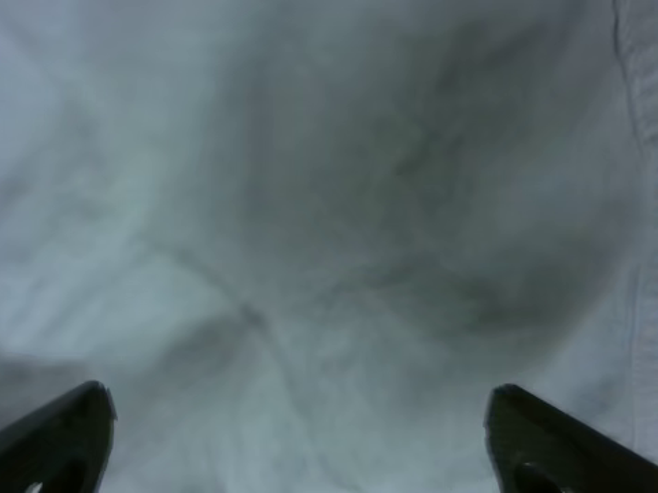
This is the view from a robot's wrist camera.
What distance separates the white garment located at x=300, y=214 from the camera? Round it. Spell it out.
Seventeen centimetres.
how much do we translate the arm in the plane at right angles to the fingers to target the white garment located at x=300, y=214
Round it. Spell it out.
Zero centimetres right and one centimetre up.
